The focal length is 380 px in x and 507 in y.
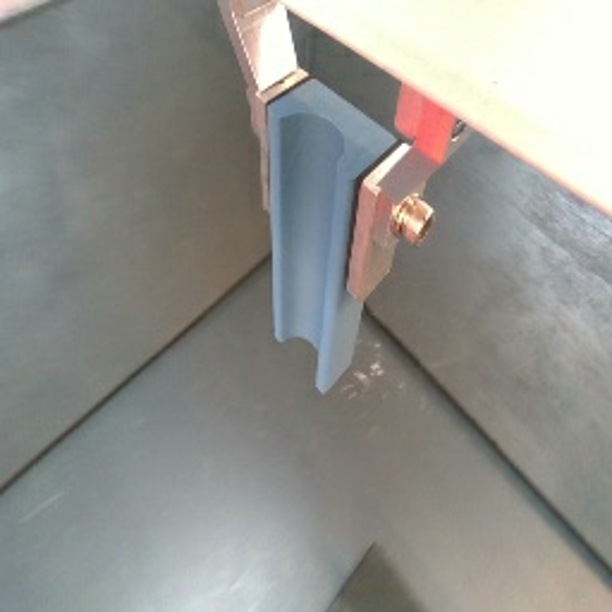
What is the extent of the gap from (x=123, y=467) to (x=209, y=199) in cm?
18.3

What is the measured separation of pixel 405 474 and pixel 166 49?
325 mm

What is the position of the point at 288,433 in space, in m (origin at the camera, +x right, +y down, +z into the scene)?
(-0.009, 0.077, 0.306)

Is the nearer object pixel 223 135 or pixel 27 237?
pixel 27 237

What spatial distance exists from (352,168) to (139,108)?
0.26m

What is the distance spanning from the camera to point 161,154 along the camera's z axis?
31.4 centimetres

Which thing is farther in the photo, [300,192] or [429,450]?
[429,450]

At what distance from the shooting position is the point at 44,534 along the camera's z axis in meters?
0.27

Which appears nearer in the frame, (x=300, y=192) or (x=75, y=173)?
(x=300, y=192)

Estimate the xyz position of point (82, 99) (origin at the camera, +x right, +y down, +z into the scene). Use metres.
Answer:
(-0.165, -0.120, 0.282)

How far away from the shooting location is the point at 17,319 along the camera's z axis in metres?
0.27

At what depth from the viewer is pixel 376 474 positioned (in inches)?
11.54

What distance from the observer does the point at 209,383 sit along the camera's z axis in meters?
0.32

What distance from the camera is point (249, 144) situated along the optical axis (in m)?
0.35

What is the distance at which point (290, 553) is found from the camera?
268 millimetres

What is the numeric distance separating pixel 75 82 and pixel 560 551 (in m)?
0.44

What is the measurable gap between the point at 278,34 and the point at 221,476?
0.24 metres

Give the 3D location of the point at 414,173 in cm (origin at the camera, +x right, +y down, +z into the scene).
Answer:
(3.3, -2.9, 10.6)

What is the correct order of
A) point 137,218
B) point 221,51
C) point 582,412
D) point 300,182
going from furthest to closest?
point 221,51 → point 137,218 → point 582,412 → point 300,182

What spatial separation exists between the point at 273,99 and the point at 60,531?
0.28m

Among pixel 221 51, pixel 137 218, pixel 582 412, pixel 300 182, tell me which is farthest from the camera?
pixel 221 51

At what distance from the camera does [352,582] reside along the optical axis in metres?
0.24

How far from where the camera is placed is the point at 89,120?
286mm
